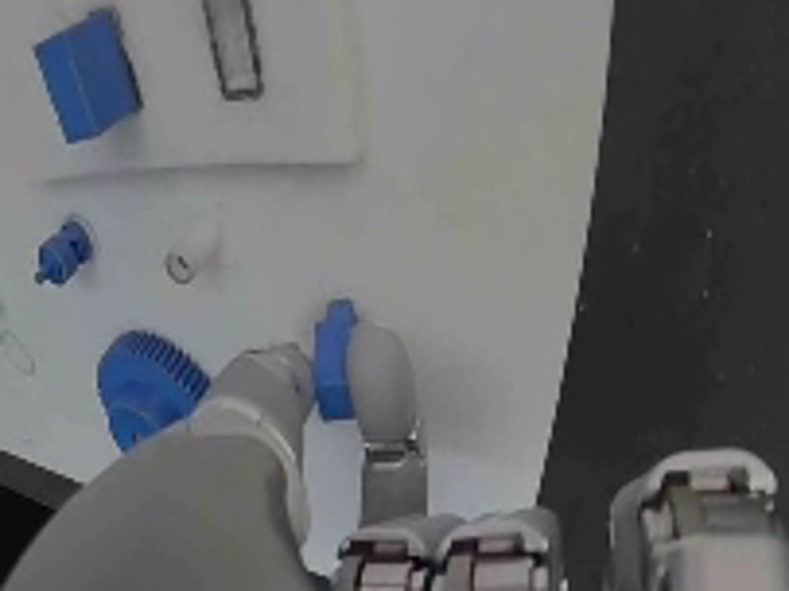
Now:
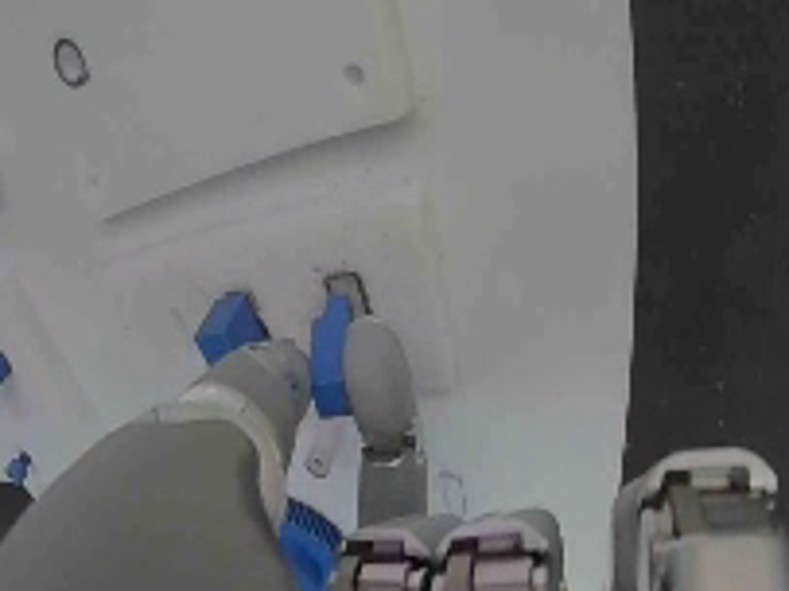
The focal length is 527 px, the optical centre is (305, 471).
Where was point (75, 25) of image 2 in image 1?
out of view
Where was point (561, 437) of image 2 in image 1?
[495, 261]
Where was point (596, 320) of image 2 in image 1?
[554, 78]
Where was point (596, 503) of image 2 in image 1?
[533, 373]
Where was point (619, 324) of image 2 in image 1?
[585, 89]
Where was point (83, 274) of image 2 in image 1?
out of view
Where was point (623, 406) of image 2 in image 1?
[582, 221]
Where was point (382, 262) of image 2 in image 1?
out of view
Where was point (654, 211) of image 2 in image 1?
out of view
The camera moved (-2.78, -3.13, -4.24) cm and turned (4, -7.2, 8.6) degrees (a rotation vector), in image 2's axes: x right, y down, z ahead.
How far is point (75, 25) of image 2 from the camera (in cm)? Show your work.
Match in image 1: out of view, so can't triangulate
Depth by eye: about 11.5 cm
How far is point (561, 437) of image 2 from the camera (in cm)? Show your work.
Match in image 1: (495, 261)
Lens distortion: too large to triangulate
Depth by eye: about 15.7 cm
